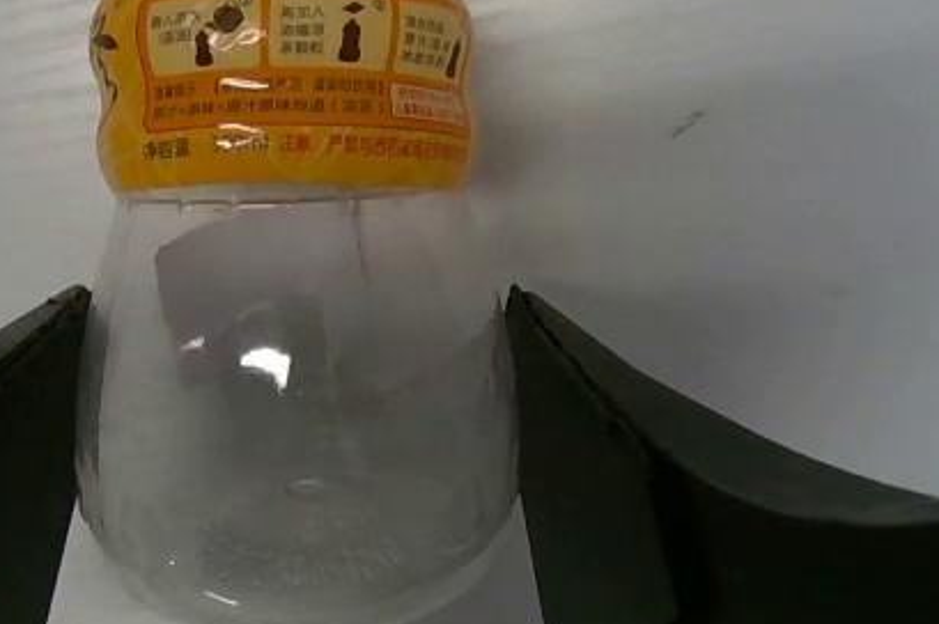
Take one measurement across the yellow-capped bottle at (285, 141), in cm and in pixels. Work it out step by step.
Real span ~ 5.0 cm
Edges: (99, 141), (471, 141)
Span in pixels = 471 - 99 = 372 px
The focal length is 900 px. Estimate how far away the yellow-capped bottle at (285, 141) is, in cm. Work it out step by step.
Depth = focal length * real span / span in pixels = 900 * 5.0 / 372 = 12.1 cm
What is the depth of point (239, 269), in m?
0.12
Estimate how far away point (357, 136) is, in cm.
11.1
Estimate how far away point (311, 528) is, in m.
0.12
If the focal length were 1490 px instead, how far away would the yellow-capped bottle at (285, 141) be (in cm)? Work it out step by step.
Depth = focal length * real span / span in pixels = 1490 * 5.0 / 372 = 20.0 cm
